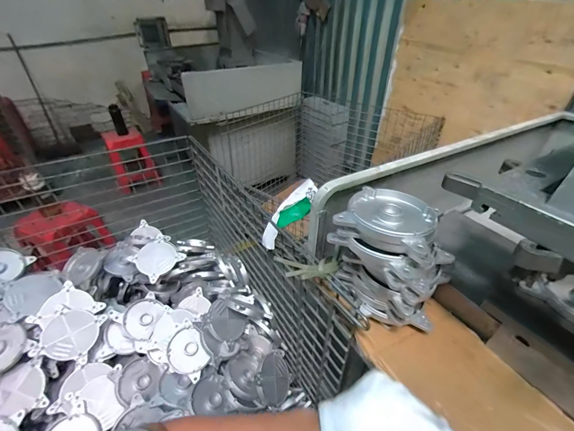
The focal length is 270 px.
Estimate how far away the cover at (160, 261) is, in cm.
104.2
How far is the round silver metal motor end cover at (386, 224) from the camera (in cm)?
46.9
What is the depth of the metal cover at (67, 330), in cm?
83.3
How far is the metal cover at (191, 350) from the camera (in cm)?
86.2
